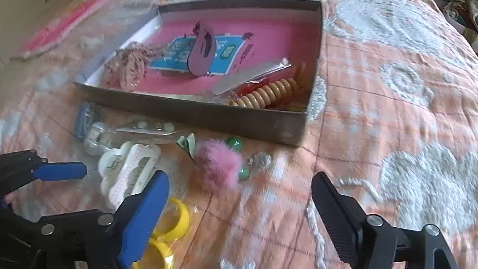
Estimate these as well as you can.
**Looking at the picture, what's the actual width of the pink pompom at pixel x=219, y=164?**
34mm

